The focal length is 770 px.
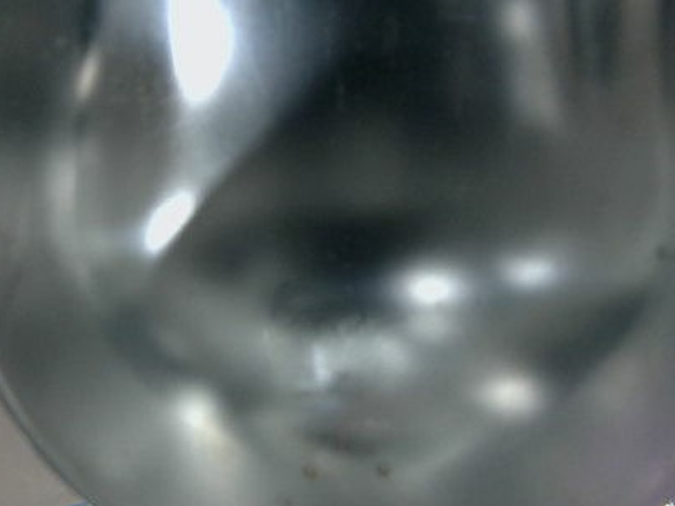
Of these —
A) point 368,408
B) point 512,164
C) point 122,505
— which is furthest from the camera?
point 512,164

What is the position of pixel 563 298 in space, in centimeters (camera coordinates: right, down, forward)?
(4.8, 0.9, 17.0)

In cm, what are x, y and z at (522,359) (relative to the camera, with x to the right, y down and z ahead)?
(3.8, 2.2, 16.4)

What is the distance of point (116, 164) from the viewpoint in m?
0.156

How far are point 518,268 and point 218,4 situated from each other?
8.7cm

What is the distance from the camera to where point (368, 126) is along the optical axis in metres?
0.173

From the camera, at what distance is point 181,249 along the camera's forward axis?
159mm

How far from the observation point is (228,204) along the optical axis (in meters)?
0.164

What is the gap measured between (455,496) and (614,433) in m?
0.036

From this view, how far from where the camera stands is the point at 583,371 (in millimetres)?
164

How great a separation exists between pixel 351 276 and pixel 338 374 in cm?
2.2

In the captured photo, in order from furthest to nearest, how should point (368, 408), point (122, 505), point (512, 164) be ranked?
1. point (512, 164)
2. point (368, 408)
3. point (122, 505)

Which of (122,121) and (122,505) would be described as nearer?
(122,505)

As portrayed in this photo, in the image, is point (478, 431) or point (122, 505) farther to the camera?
point (478, 431)

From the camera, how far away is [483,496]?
0.481 ft

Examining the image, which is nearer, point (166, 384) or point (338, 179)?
point (166, 384)

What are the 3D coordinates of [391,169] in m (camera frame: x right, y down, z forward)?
(0.012, -0.019, 0.173)

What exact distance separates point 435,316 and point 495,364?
15 millimetres

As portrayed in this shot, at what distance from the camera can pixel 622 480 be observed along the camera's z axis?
153mm

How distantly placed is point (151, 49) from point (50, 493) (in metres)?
0.645

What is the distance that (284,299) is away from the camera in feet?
0.530

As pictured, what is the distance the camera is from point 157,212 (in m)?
0.158

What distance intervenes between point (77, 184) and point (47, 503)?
662 mm
